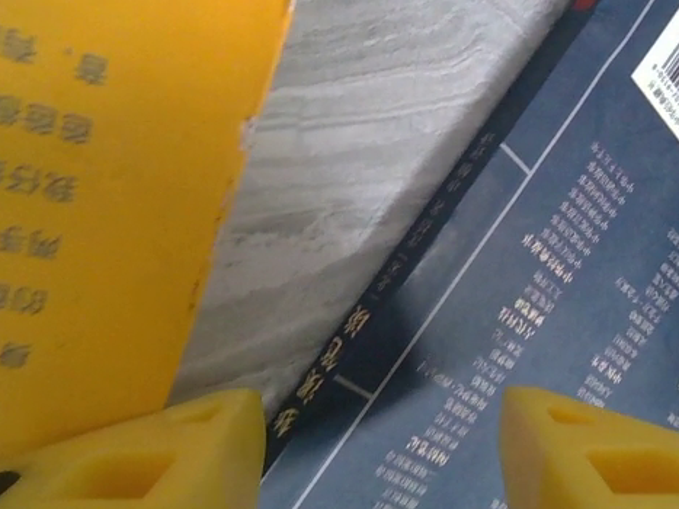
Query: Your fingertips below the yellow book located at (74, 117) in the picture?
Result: yep
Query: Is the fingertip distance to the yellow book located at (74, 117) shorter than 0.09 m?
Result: yep
